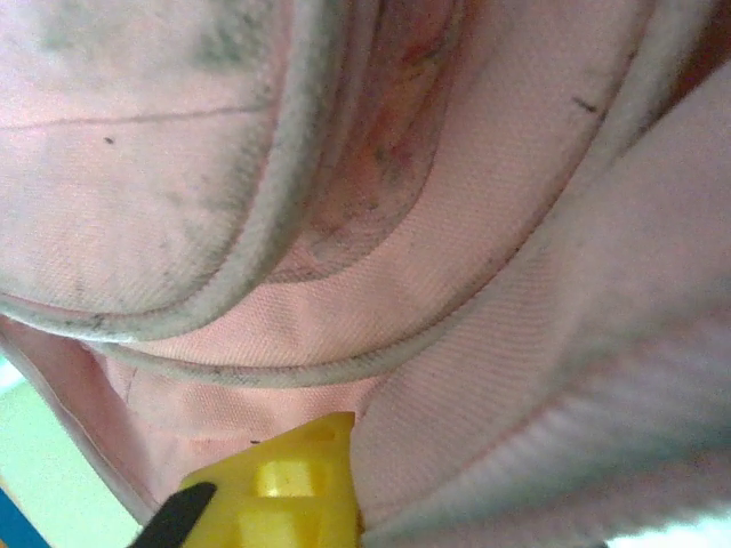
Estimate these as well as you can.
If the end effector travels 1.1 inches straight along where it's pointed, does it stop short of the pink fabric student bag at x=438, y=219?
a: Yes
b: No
b
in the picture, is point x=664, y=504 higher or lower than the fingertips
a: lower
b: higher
a
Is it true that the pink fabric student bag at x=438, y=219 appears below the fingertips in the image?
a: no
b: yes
a
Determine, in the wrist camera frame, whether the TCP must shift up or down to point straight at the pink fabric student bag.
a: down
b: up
b
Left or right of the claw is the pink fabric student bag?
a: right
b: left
a
